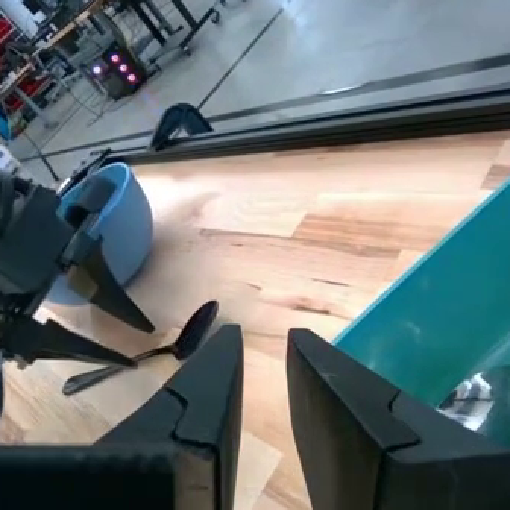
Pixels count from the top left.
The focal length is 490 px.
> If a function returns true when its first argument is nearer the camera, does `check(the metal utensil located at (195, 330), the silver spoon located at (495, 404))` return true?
no
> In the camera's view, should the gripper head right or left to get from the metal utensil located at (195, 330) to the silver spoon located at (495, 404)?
right
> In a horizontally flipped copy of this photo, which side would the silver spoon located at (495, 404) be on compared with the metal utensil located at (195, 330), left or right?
left
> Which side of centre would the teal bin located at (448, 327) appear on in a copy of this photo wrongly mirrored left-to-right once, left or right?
left
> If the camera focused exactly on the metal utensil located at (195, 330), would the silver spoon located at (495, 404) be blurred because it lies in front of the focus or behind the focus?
in front of the focus
